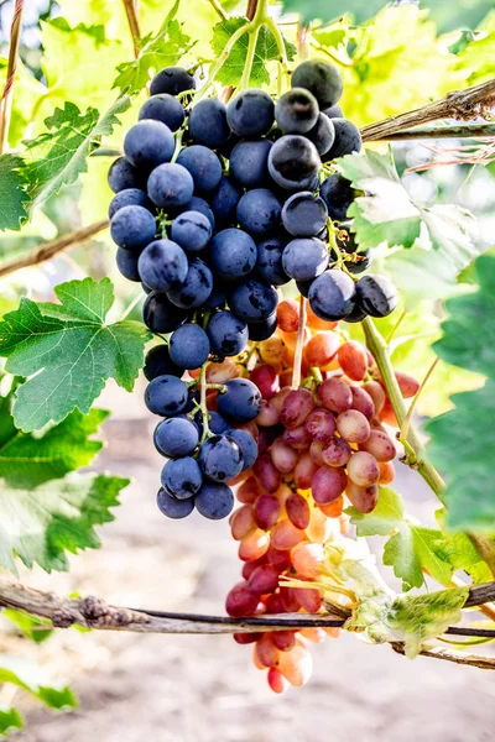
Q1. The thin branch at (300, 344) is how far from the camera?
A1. ~53.0 cm

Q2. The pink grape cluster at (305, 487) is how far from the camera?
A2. ~55.8 cm

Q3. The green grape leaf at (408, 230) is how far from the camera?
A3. ~45.2 cm

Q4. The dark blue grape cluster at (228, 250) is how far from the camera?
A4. ~45.5 cm

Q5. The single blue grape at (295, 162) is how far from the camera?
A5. ~44.1 cm

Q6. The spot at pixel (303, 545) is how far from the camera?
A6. ~57.8 cm

